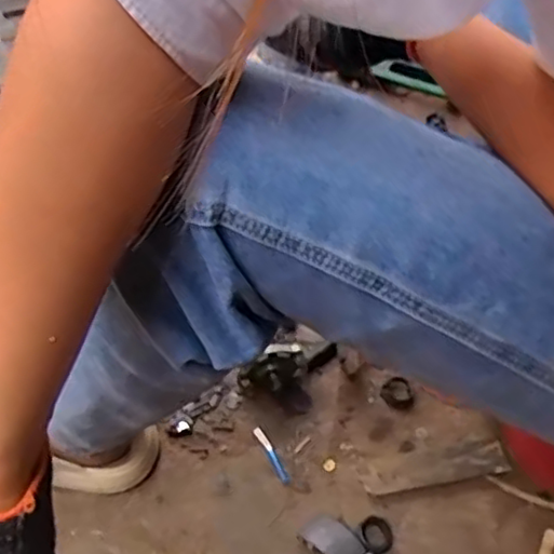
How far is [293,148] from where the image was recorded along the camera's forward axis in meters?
0.30

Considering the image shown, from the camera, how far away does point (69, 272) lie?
0.887 feet

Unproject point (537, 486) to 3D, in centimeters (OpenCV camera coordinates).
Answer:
(24.9, 20.0, 69.8)

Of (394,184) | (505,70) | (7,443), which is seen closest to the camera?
(7,443)

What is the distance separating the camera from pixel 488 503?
0.68 metres

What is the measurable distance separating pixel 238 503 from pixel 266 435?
72mm

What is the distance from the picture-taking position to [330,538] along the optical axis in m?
0.65

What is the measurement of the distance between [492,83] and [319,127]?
128mm

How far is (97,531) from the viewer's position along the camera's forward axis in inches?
25.29

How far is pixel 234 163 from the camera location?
0.30 metres

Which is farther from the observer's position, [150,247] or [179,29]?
[150,247]

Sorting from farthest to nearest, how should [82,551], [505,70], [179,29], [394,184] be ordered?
[82,551] > [505,70] > [394,184] > [179,29]

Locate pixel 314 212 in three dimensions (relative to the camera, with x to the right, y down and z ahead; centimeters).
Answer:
(1.7, -3.0, 31.3)

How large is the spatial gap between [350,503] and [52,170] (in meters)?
0.52

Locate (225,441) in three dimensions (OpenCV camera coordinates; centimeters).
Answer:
(-5.3, 16.6, 70.3)

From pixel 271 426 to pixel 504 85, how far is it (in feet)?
1.46

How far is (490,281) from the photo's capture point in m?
0.34

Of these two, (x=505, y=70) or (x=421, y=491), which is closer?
(x=505, y=70)

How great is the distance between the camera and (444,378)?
38.5 centimetres

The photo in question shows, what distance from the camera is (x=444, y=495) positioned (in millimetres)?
676

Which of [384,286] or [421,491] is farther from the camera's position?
[421,491]

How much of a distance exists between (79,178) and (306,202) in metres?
0.10

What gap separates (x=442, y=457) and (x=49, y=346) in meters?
0.51
